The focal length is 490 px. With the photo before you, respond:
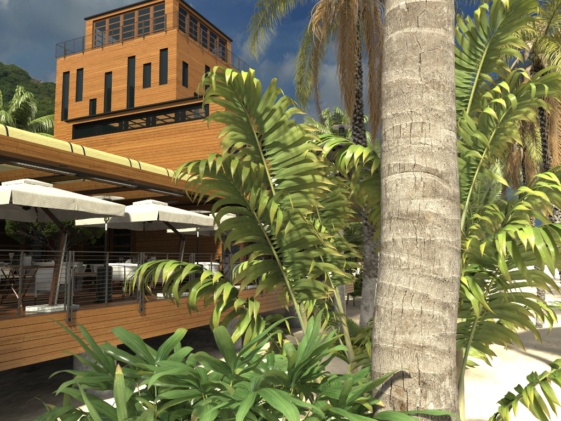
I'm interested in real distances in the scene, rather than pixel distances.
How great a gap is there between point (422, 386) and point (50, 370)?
37.0ft

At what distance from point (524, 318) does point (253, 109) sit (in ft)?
8.59

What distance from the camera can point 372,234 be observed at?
40.5 feet

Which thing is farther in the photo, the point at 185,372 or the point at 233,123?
the point at 233,123

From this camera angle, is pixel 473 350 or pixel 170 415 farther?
pixel 473 350

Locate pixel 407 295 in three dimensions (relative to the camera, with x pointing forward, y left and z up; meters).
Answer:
(2.31, -0.60, -0.45)

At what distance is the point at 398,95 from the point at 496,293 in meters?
1.97

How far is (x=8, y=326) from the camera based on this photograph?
7.00 m

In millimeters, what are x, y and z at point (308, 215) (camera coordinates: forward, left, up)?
(5886, -342, -169)

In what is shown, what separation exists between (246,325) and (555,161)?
1000 centimetres

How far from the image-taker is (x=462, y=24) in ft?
14.0

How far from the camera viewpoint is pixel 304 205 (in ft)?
13.1

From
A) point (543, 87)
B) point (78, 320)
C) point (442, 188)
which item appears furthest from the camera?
point (78, 320)

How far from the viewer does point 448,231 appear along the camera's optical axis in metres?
2.34

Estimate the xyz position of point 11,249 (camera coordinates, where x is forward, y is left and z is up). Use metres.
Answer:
(17.66, 9.79, -1.74)

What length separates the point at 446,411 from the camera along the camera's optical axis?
218 centimetres

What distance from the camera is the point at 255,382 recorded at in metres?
2.67

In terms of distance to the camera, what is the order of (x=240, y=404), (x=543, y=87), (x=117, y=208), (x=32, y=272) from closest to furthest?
(x=240, y=404) < (x=543, y=87) < (x=117, y=208) < (x=32, y=272)

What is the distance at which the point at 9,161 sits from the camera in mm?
10440

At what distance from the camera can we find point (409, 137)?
2421 millimetres

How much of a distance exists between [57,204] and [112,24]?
30.1m

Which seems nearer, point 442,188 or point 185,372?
point 185,372

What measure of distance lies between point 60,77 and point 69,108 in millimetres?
2590
